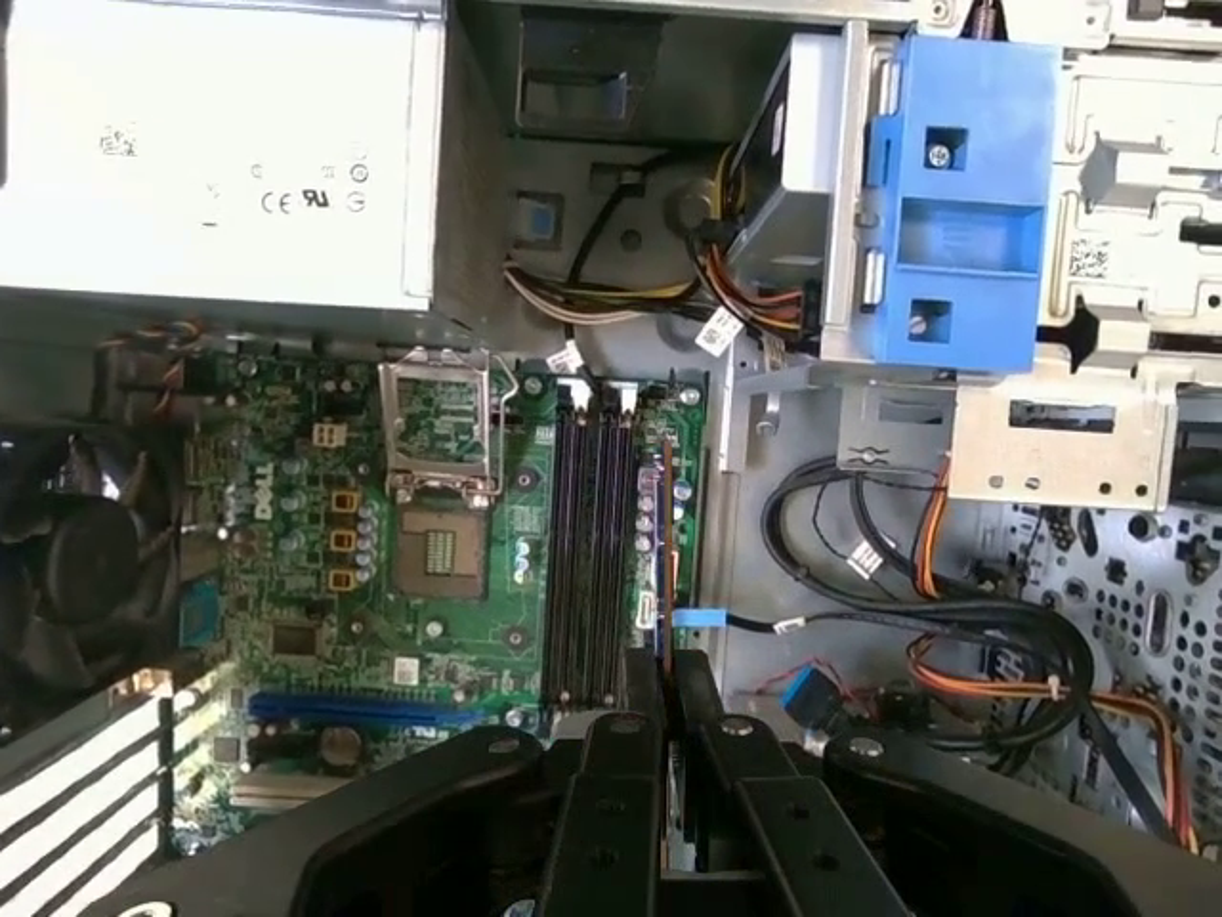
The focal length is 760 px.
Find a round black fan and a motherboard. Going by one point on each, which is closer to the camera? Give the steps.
Round black fan: at (86, 491), depth ≈ 24.9 cm
Motherboard: at (396, 511), depth ≈ 34.9 cm
Compare the depths: 24.9 < 34.9
Closer to the camera: round black fan
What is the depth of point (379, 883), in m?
0.090
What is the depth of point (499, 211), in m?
0.307
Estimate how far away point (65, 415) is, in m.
0.265
